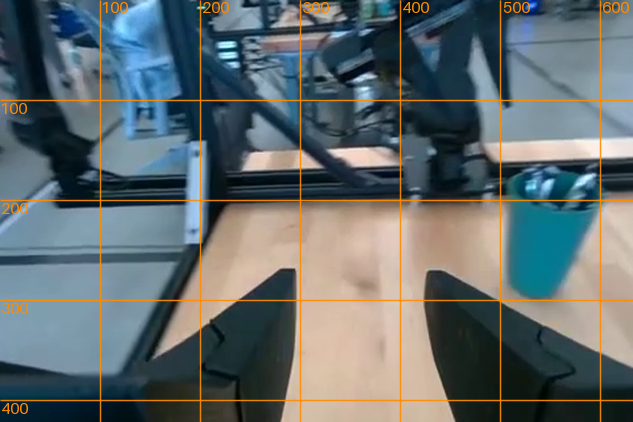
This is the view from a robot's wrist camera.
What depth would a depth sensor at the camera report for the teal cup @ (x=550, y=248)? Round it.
The teal cup @ (x=550, y=248) appears at a camera distance of 43 cm.
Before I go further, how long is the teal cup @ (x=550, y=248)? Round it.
Measured along its longest side, the teal cup @ (x=550, y=248) is about 13 cm.
